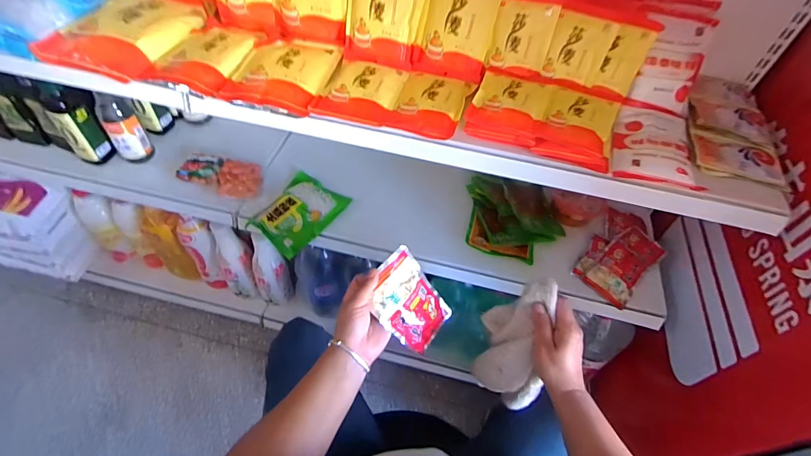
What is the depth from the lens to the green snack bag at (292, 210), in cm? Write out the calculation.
Opposite edges: (281, 255), (342, 194)
Actual size across the view ≈ 18.0 cm
Size in the image = √((342 - 281)² + (255 - 194)²) = 86 px
Focal length ≈ 410 px
Depth = focal length · actual size / size in the image = 410 · 18.0 / 86 = 85.8 cm
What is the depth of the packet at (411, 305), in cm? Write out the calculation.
Opposite edges: (377, 268), (434, 337)
Actual size across the view ≈ 12.4 cm
Size in the image = √((434 - 377)² + (337 - 268)²) = 89 px
Depth = focal length · actual size / size in the image = 410 · 12.4 / 89 = 57.1 cm
